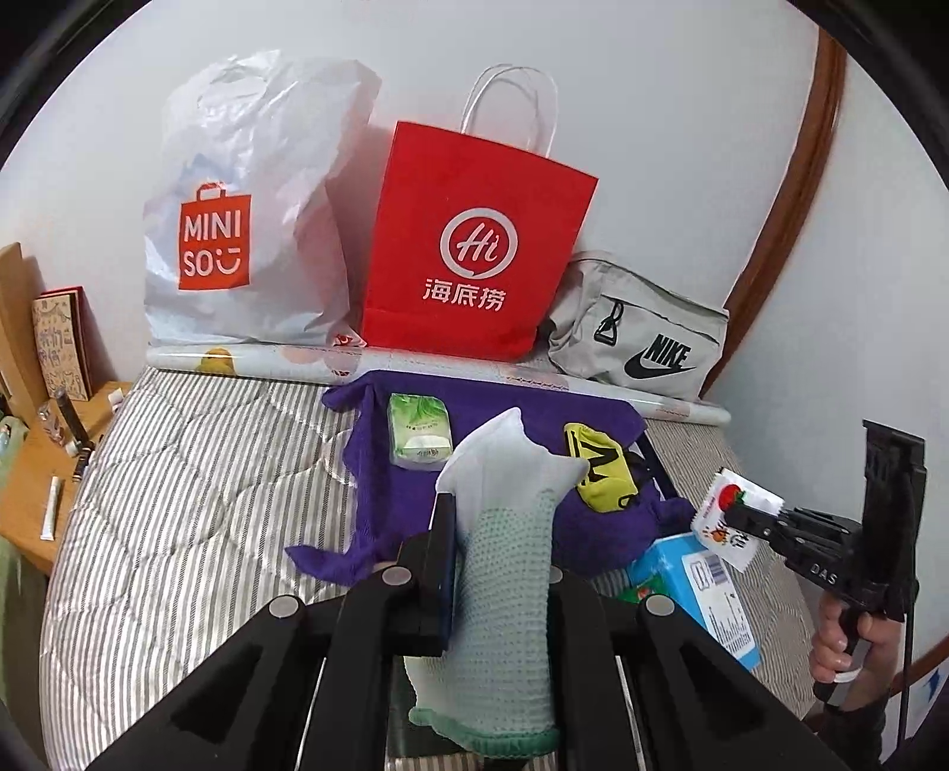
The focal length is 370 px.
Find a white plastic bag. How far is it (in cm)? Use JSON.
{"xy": [242, 239], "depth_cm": 25.4}
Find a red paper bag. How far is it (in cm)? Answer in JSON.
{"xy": [479, 223], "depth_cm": 35.0}
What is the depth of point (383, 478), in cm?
29.8
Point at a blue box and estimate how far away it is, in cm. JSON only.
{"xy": [693, 576], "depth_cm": 24.7}
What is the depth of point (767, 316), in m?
0.558
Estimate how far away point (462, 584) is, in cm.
8.3
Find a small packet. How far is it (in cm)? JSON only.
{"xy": [420, 432], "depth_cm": 32.7}
